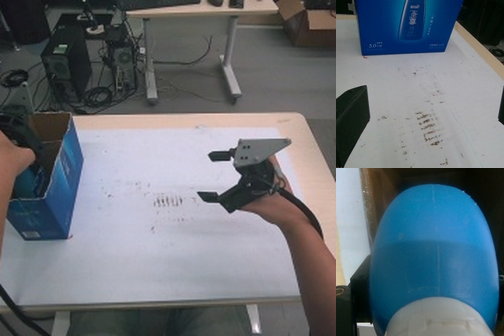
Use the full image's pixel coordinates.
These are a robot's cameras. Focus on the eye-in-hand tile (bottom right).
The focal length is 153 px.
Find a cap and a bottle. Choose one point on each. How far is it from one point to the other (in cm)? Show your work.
Cap: pixel (436, 318), depth ~ 5.1 cm
Bottle: pixel (435, 255), depth ~ 6.3 cm
Offset in the image plane ~ 2.1 cm
Depth offset = 6.3 - 5.1 = 1.2 cm
Total distance = sqrt(offset in the image plane**2 + depth offset**2) = sqrt(2.1**2 + 1.2**2) = 2.4 cm
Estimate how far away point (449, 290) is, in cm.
6.0
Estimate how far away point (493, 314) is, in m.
0.068
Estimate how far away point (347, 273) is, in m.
0.299
